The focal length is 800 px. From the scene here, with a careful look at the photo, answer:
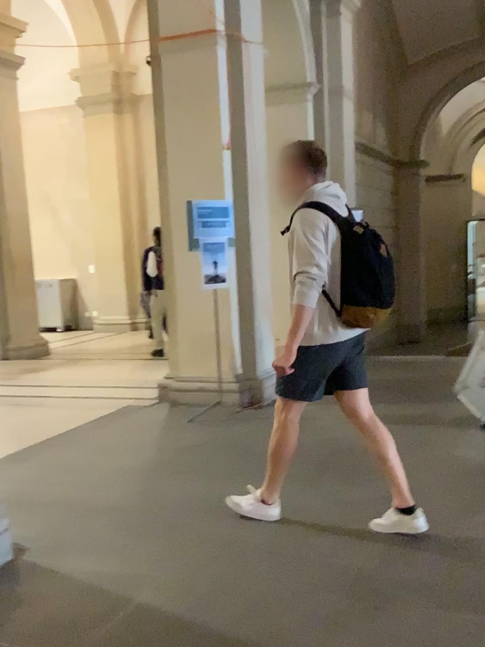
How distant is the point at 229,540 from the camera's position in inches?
152

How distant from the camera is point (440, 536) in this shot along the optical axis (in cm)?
378

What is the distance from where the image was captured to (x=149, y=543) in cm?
383

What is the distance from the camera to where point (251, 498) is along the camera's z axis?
13.7 ft

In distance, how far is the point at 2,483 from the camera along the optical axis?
4803 mm

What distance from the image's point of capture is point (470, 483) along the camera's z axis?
14.9 feet

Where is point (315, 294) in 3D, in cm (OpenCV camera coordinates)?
(34, -13, 377)

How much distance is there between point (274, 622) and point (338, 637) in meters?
0.26

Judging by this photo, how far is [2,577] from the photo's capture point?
11.5ft

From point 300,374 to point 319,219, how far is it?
0.75m

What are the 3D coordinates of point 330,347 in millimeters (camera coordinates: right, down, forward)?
(414, 113, 3774)

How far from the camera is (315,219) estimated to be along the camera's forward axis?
376 centimetres

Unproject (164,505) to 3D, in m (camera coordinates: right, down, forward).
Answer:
(-0.43, 1.01, 4.39)

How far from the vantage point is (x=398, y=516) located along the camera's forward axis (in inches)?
151
